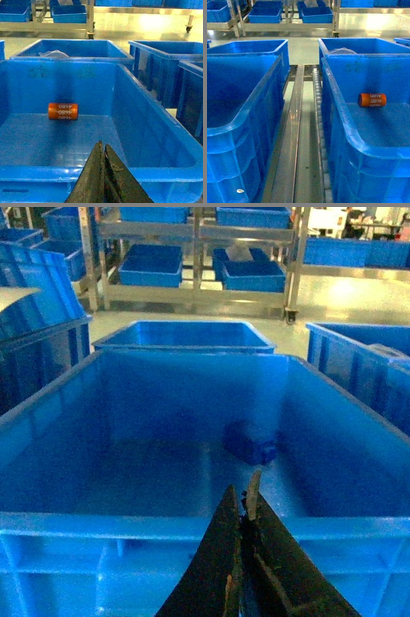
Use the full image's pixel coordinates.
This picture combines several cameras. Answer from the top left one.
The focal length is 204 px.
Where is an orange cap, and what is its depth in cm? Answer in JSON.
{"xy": [63, 111], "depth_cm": 54.4}
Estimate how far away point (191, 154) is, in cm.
17.8
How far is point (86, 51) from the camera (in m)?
0.97
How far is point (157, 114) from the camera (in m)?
0.26
